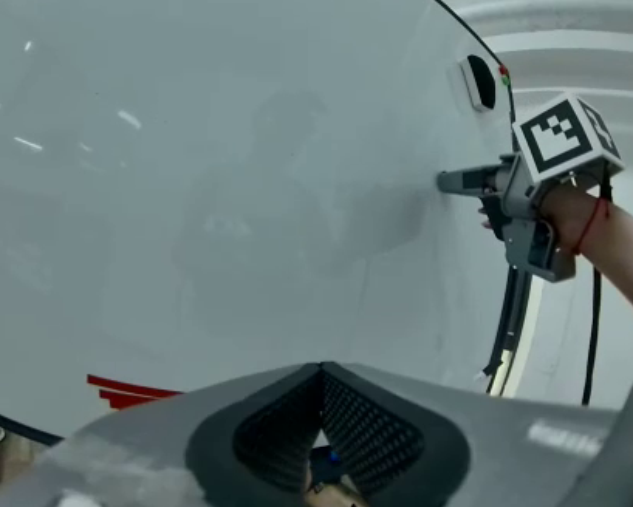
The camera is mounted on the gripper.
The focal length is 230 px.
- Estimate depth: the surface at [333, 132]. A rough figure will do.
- 24cm
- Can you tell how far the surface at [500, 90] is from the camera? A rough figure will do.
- 43cm
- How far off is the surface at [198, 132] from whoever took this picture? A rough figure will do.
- 18cm
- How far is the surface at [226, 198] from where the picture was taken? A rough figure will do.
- 20cm
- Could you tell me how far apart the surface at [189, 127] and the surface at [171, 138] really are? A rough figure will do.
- 2cm
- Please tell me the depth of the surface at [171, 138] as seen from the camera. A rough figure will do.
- 17cm
